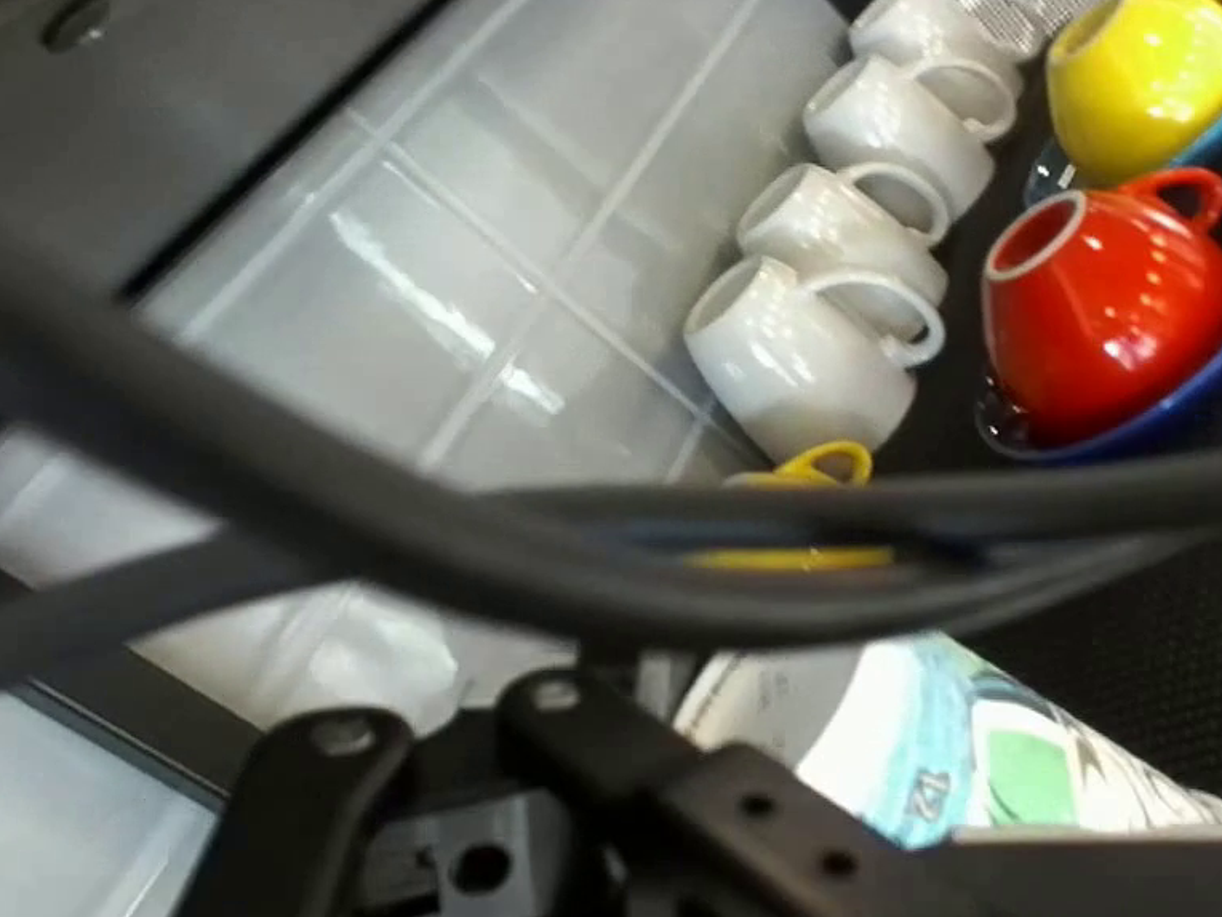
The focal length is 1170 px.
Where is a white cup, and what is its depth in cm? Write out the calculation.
Position in the image: (805, 373)
Edges: (720, 276), (899, 419)
Apparent size = sqrt((899 - 720)^2 + (419 - 276)^2) = 229 px
Actual size: about 11.5 cm
Depth = focal length * actual size / apparent size = 1170 * 11.5 / 229 = 58.8 cm
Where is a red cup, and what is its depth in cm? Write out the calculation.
Position in the image: (1112, 285)
Edges: (1089, 192), (1139, 412)
Apparent size = sqrt((1139 - 1089)^2 + (412 - 192)^2) = 226 px
Actual size: about 7.9 cm
Depth = focal length * actual size / apparent size = 1170 * 7.9 / 226 = 40.9 cm
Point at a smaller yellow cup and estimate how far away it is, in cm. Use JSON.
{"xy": [842, 456], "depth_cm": 54.2}
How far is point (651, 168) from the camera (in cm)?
66.1
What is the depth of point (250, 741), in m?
0.41
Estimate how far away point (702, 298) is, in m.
0.60
